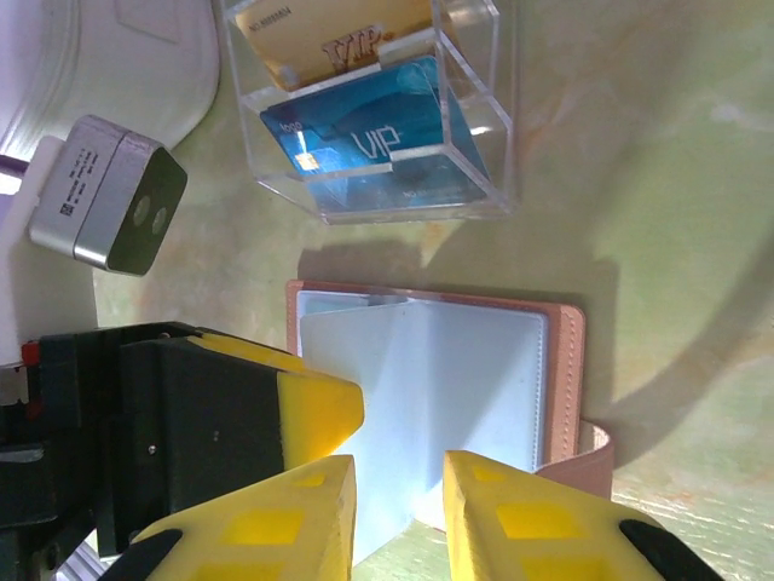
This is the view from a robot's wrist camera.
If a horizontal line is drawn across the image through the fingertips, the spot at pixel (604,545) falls below it.
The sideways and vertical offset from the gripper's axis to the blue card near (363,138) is 12 millimeters left and 49 millimeters up.
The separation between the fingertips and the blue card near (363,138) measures 132 millimeters.
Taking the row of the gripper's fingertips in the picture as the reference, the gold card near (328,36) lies above it.
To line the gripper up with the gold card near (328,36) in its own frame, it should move 25 millimeters left and 85 millimeters up.
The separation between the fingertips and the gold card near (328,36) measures 156 millimeters.
